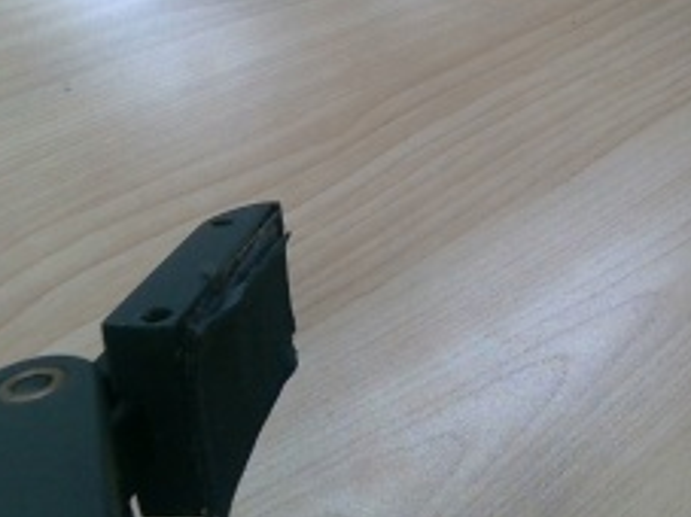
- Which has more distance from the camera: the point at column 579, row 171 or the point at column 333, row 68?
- the point at column 333, row 68
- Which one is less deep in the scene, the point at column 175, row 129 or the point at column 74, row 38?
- the point at column 175, row 129
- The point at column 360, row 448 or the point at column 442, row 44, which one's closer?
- the point at column 360, row 448
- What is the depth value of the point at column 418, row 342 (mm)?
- 200 mm
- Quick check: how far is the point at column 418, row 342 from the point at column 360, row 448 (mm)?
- 37 mm
